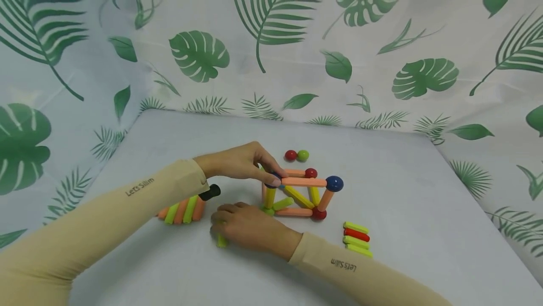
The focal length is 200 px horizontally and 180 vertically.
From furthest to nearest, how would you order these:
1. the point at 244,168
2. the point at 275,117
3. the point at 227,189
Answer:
the point at 275,117
the point at 227,189
the point at 244,168

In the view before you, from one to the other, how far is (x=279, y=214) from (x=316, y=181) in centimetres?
13.7

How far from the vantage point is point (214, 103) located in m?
0.65

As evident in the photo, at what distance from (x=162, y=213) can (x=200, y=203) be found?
8.1cm

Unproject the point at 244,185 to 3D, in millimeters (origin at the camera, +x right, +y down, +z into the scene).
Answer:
(-48, 90, 510)

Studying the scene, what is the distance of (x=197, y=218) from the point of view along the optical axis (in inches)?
17.73

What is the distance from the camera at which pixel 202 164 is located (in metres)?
0.32

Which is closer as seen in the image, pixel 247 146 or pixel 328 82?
pixel 247 146

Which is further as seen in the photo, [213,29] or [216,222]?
[213,29]

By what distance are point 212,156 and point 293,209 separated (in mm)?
237

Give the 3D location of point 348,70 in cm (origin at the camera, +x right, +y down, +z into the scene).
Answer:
(21.9, -23.7, 52.7)

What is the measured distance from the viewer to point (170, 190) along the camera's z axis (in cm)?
29.4

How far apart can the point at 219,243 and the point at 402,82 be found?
0.65 meters

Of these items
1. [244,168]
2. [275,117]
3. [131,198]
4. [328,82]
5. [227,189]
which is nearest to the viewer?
[131,198]

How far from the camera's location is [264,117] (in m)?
0.71

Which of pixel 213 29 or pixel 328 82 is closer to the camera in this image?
pixel 213 29

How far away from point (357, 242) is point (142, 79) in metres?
0.73

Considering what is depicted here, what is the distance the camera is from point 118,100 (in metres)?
0.53

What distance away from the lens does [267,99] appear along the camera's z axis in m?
0.64

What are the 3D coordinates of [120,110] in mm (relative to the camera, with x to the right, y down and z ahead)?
(-383, -126, 549)

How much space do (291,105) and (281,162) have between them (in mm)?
207

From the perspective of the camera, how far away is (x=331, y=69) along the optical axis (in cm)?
52.2

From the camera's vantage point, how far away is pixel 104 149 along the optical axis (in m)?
0.51
